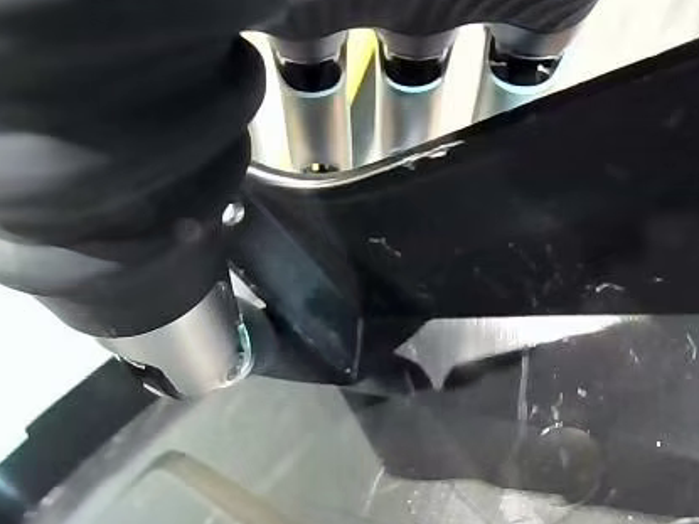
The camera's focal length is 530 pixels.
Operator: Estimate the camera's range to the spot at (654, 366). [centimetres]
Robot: 10.5 centimetres
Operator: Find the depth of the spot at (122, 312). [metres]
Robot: 0.079 metres
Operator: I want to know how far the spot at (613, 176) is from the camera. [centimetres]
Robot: 9.1 centimetres
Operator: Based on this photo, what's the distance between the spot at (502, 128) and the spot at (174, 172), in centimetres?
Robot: 5.6 centimetres
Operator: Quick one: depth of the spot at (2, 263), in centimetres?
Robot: 6.6 centimetres
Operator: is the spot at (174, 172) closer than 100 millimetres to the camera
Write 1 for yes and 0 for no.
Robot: 1
